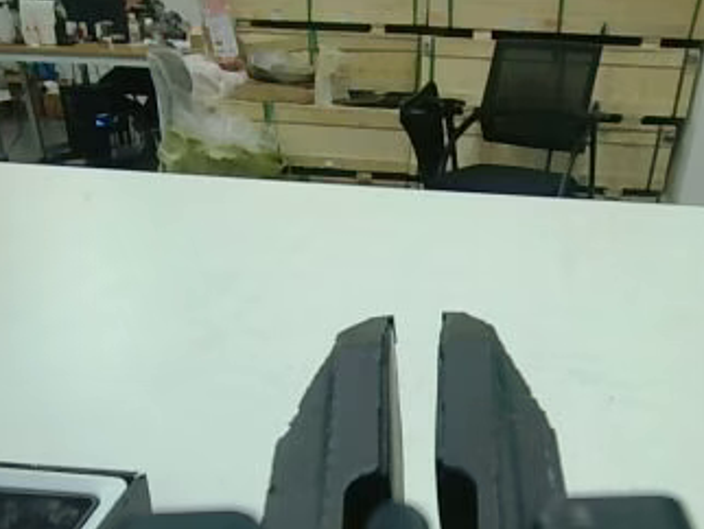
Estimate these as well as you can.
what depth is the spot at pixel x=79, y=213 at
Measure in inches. 23.2 inches
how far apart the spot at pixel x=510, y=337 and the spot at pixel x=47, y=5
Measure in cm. 402.6 centimeters
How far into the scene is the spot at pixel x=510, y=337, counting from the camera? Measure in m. 0.353 meters
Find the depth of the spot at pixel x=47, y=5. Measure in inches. 148.1 inches
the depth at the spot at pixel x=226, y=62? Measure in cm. 311.2 centimeters
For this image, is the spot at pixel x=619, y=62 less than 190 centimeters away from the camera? no
